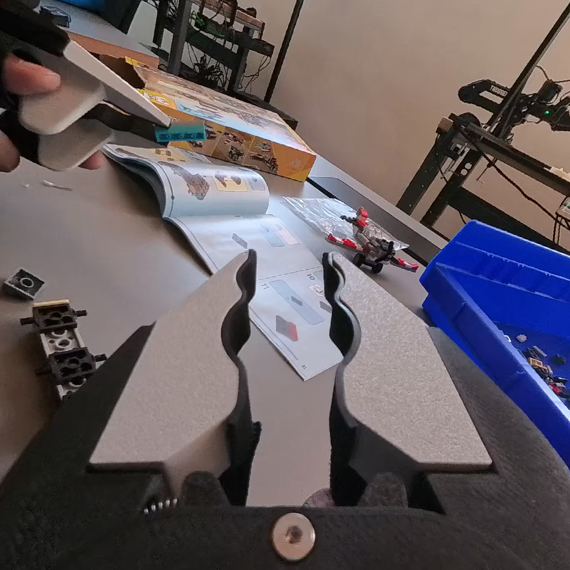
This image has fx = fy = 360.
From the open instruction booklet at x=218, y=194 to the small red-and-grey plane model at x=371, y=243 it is 17 cm.
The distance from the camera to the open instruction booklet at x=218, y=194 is 36 cm.
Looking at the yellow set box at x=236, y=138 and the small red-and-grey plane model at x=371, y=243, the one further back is the yellow set box.
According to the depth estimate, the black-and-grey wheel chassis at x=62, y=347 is 18 cm from the camera.
